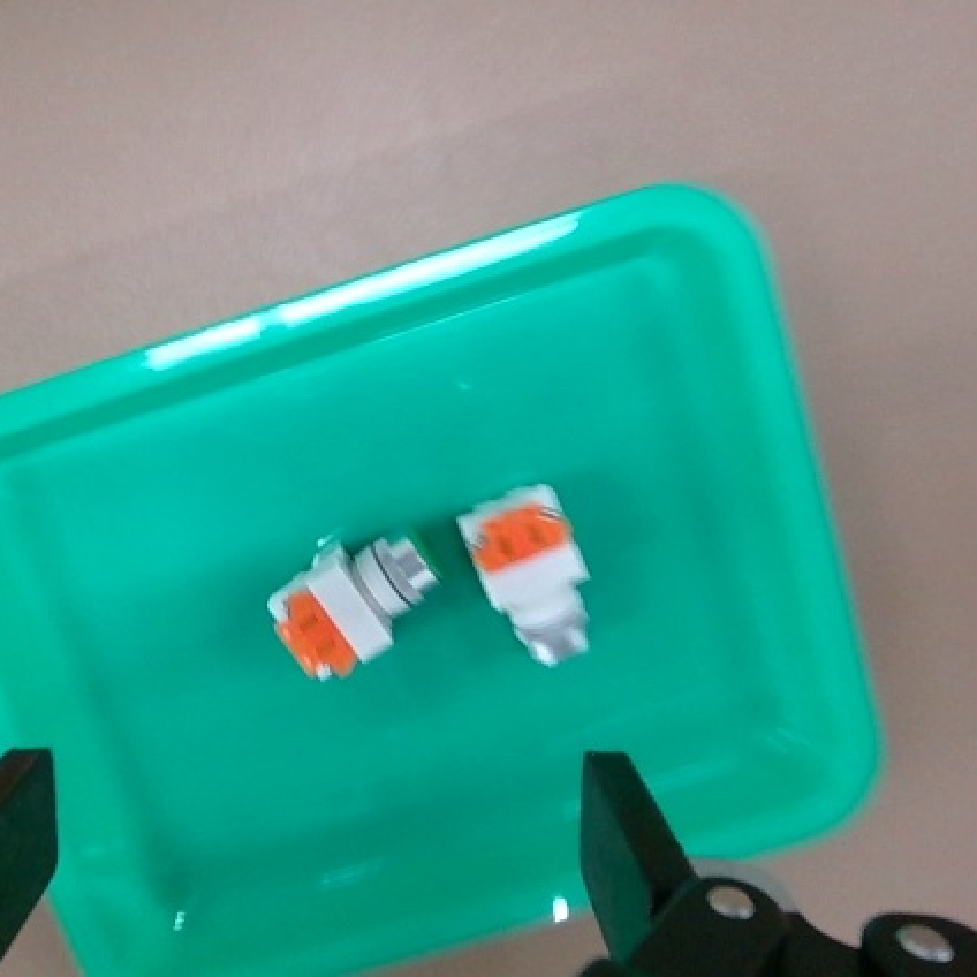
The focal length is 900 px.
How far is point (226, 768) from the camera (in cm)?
37.3
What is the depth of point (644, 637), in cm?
36.5
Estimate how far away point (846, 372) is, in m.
0.35
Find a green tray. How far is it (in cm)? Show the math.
Location: (266, 821)
Opposite edges: (299, 300), (502, 929)
Size in the image = √((502 - 299)² + (929 - 300)²) = 661 px
True size ≈ 26.1 cm
Distance from the camera = focal length · true size / size in the image = 900 · 26.1 / 661 = 35.5 cm
